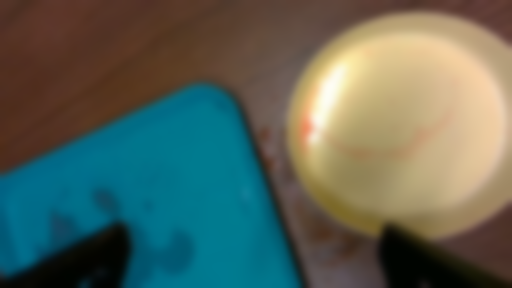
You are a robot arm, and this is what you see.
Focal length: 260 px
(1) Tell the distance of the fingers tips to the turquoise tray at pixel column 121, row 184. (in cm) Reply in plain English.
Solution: Estimated at 28.5 cm.
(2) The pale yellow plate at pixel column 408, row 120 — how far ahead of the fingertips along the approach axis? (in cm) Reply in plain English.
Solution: 14.3 cm or so.
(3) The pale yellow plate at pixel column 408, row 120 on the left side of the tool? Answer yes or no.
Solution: no
